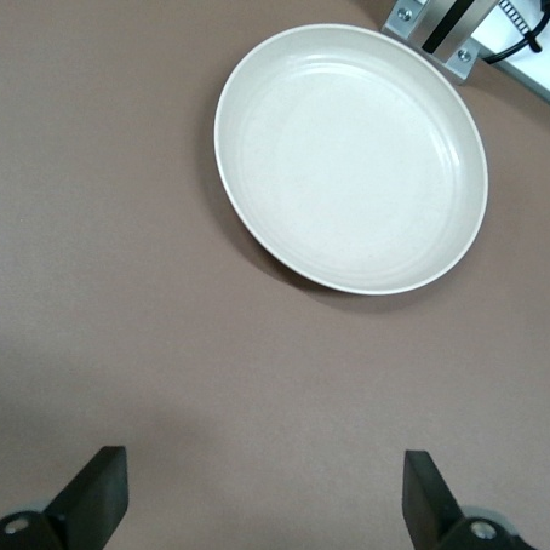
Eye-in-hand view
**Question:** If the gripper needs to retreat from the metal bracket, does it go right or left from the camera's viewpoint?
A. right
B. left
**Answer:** B

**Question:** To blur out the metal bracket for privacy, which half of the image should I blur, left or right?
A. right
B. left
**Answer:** A

